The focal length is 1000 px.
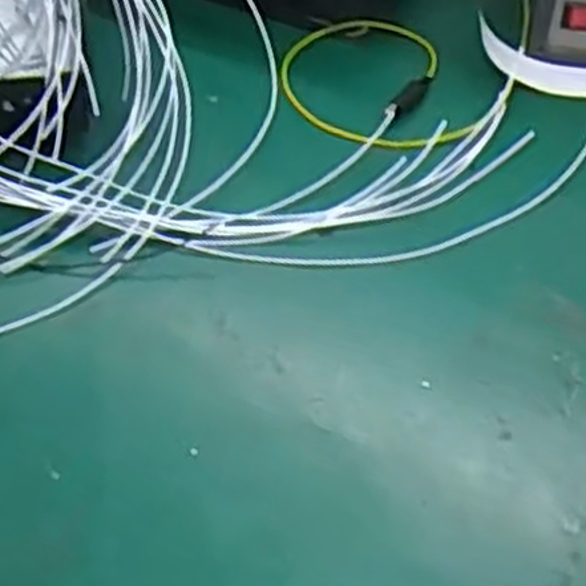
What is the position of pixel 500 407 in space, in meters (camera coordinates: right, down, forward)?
(0.079, 0.044, 0.392)

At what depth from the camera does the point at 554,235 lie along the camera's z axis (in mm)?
459

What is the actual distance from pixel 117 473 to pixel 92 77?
0.618ft

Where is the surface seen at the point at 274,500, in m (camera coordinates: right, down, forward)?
(-0.007, 0.073, 0.362)

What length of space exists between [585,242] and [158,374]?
20.3 centimetres

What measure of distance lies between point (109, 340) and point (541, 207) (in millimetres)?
209

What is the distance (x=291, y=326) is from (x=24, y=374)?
0.353 feet

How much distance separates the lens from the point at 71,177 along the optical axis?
1.445ft

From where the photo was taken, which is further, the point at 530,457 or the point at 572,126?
the point at 572,126

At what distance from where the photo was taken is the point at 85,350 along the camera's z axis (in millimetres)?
398

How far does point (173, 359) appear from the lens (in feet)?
1.309

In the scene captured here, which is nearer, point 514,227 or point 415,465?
point 415,465

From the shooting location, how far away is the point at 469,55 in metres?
0.522

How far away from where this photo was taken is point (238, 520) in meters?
0.356

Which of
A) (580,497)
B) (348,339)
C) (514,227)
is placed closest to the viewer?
(580,497)

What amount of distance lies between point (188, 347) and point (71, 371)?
47 millimetres

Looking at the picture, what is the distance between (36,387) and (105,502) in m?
0.056

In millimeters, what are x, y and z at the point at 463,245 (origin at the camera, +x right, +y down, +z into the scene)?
(77, -22, 456)

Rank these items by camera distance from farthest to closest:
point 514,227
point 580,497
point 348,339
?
point 514,227, point 348,339, point 580,497

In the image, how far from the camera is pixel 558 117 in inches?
19.55

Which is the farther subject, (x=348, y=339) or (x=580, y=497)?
(x=348, y=339)

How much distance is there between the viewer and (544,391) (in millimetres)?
398

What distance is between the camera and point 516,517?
1.189 feet
